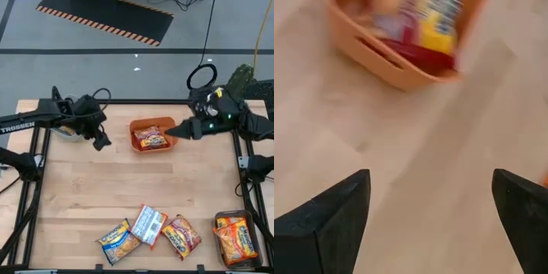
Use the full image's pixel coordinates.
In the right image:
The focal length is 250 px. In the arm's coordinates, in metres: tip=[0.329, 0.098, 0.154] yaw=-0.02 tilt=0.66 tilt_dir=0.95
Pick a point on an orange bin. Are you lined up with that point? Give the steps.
Orange bin: pixel (393, 62)
Where the gripper would land if lowered straight down: (360, 183)
Error right in the picture ≈ 0.013 m
Error up in the picture ≈ 0.106 m
Picture right, in the arm's axes = (cos(yaw), sin(yaw)) = (cos(-0.02), sin(-0.02)) = (1.000, -0.020)
Picture up, in the arm's axes = (-sin(yaw), cos(yaw)) = (0.020, 1.000)
Move = error right × picture right + error up × picture up = 0.013 × (1.000, -0.020) + 0.106 × (0.020, 1.000) = (0.015, 0.106) m
Goal = tip + move = (0.329, 0.098) + (0.015, 0.106) = (0.344, 0.204) m
Distance to move = √(0.015² + 0.106²) = 0.107 m
Lined up (within 0.02 m)? 0.107 ≥ 0.02, so no
